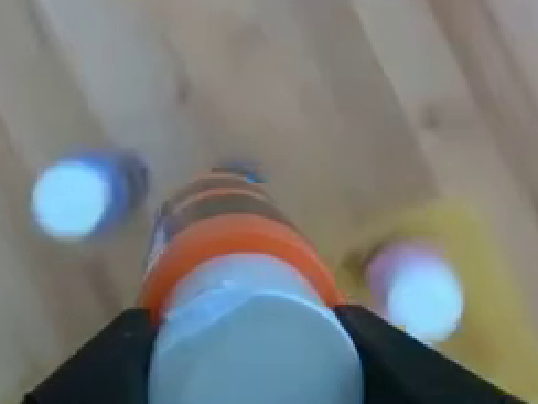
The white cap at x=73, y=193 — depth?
Its depth is about 26.3 cm.
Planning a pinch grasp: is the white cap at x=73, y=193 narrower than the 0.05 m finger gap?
Yes.
